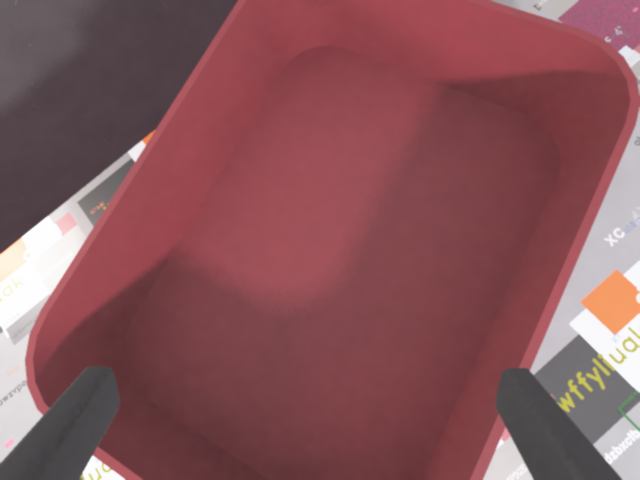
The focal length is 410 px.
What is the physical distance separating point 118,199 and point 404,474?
242 millimetres

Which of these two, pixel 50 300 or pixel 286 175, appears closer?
pixel 50 300

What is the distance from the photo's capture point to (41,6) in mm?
515

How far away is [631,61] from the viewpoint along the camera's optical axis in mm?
1099

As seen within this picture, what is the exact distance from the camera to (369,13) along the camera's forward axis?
11.23 inches

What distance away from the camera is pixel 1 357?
1.031 ft

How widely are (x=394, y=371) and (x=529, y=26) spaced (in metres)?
0.224

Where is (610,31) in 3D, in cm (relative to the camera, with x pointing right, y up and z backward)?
(80.3, 57.6, -112.7)

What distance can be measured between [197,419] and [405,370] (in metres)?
0.146

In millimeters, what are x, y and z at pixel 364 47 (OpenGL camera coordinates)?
(35, 152, -322)

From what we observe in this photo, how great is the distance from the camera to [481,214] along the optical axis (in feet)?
0.946

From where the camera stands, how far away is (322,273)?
0.963 feet

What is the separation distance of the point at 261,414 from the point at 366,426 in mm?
71

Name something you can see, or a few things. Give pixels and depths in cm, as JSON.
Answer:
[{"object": "bin", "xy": [341, 241], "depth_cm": 29.7}]

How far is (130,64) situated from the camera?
65.8cm

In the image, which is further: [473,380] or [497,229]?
[497,229]

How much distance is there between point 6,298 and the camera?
0.325 m
